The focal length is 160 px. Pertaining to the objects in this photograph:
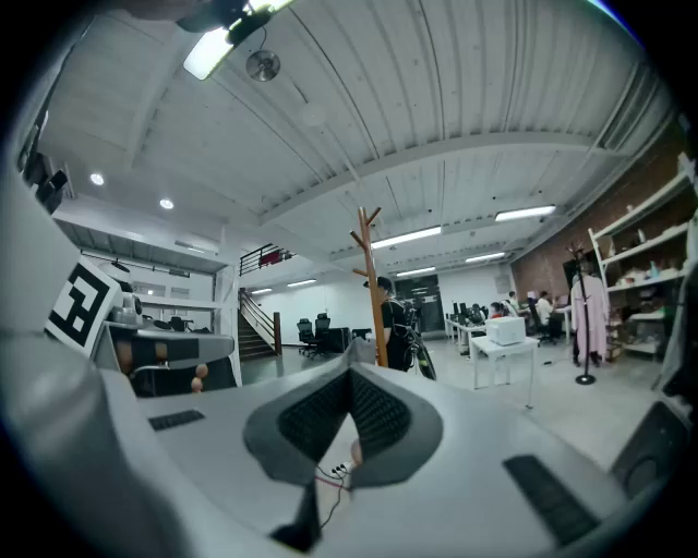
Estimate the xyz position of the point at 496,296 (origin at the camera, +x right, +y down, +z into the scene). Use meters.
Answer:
(4.508, 0.477, 4.123)

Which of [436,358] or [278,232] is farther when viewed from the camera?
[436,358]

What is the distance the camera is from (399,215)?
258.0cm

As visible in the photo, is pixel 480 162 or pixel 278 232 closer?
pixel 480 162

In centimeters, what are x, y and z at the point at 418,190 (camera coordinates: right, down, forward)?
(90.8, -125.2, 198.5)

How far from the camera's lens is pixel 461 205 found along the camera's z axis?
2.277 metres

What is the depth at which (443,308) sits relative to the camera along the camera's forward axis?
15.269 ft

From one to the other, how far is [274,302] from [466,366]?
5658 millimetres

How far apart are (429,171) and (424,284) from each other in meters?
3.842

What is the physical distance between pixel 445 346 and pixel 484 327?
194.7 centimetres

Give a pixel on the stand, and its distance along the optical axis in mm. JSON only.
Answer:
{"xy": [373, 284], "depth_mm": 589}

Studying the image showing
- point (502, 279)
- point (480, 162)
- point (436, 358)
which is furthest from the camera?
point (502, 279)

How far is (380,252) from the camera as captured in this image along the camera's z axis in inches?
157.73

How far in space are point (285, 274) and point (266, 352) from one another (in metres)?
2.276

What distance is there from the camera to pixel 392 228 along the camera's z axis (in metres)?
2.998

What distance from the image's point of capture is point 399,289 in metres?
5.185

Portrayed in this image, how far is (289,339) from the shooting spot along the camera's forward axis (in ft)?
16.275

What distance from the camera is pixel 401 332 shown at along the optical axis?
137.6 centimetres
